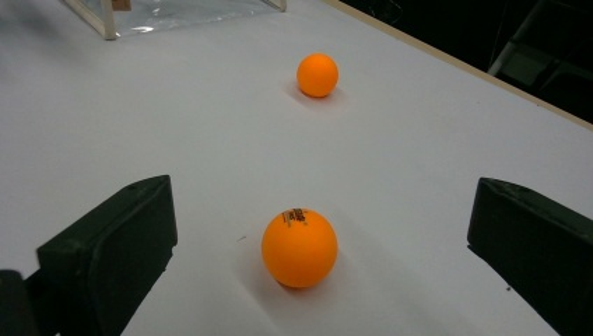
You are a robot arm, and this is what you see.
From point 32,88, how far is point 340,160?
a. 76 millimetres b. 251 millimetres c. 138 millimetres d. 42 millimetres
b.
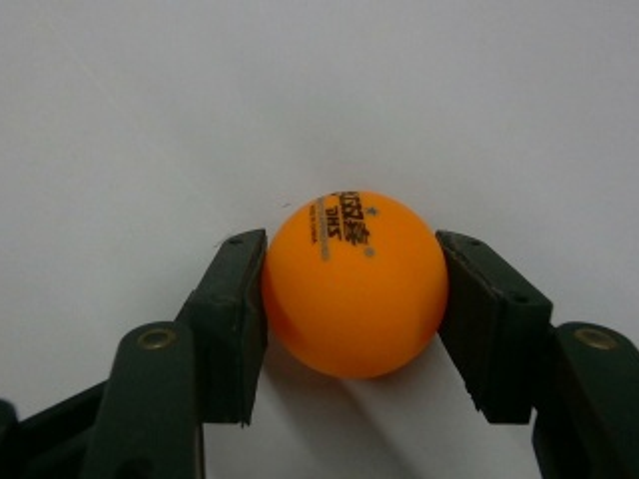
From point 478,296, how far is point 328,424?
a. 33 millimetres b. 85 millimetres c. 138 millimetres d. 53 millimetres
d.
